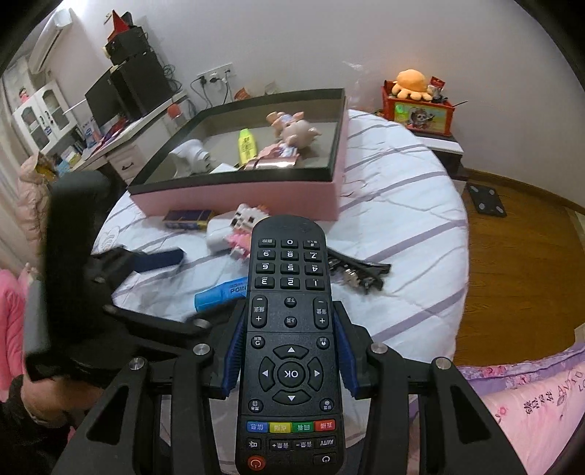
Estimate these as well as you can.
Prompt: depth of the point at [334, 413]
(A) 2.6 cm
(B) 3.7 cm
(C) 5.2 cm
(D) 7.4 cm
Response: (D)

Prompt: depth of the point at [388, 110]
(A) 16.4 cm
(B) 77.1 cm
(C) 7.6 cm
(D) 35.6 cm
Response: (B)

Prompt: depth of the point at [268, 162]
(A) 44.7 cm
(B) 30.1 cm
(C) 13.7 cm
(D) 20.3 cm
Response: (D)

Prompt: depth of the point at [440, 307]
(A) 7.0 cm
(B) 3.5 cm
(C) 27.4 cm
(D) 13.9 cm
Response: (D)

Prompt: depth of the point at [358, 64]
(A) 166.1 cm
(B) 361.7 cm
(C) 76.3 cm
Response: (C)

Prompt: depth of the point at [184, 349]
(A) 10.3 cm
(B) 20.0 cm
Response: (A)

Prompt: How far is the point at [334, 413] to the point at [388, 110]?
(A) 53.3 cm
(B) 105.4 cm
(C) 411.4 cm
(D) 208.2 cm
Response: (B)

Prompt: Say the depth of the point at [129, 140].
(A) 161.1 cm
(B) 80.2 cm
Response: (B)

